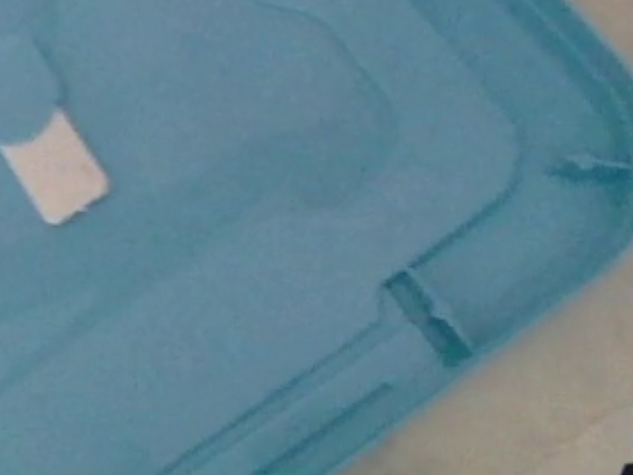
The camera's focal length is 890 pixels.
| the surface at <593, 34> → the surface at <246, 377> length | 0.112 metres. |
| the surface at <154, 451> depth estimate | 0.203 metres. |
| 3D distance between the surface at <516, 338> and the surface at <521, 293> | 0.011 metres. |
| depth to the surface at <246, 377> | 0.207 metres. |
| the surface at <206, 404> distance to camera | 0.206 metres. |
